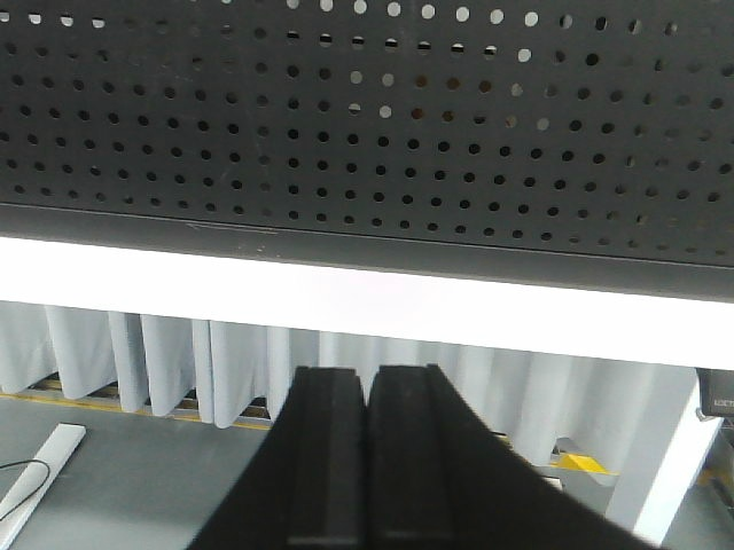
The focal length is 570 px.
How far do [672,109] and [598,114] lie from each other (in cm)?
3.5

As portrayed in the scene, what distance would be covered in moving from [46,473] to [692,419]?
119.1 cm

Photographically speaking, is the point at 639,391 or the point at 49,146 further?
the point at 639,391

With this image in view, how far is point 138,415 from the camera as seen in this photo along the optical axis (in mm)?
1370

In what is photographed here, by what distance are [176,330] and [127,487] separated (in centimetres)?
33.5

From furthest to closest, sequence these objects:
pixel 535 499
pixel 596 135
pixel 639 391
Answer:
pixel 639 391 > pixel 596 135 > pixel 535 499

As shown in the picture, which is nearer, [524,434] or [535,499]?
[535,499]

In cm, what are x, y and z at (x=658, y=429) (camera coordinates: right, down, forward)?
(36.4, 21.7, 71.4)

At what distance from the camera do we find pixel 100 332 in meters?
1.31

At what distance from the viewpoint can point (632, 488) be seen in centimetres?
77.7

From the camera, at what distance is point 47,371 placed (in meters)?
1.42

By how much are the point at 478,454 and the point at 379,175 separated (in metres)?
0.24

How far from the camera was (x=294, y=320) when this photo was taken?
0.33 meters

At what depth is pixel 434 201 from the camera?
0.32m

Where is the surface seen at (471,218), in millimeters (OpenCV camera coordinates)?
(60, -22, 322)

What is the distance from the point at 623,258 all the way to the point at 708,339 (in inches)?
2.54

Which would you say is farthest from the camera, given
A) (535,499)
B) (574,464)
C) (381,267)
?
(574,464)

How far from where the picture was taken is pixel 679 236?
12.51 inches

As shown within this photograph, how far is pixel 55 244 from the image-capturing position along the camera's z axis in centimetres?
34.9

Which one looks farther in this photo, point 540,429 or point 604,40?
point 540,429

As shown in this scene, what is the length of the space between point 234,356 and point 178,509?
32.0 centimetres

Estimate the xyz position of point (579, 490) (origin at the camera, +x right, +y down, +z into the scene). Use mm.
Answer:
(471, 522, 1267)

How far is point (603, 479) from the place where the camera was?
4.276 feet
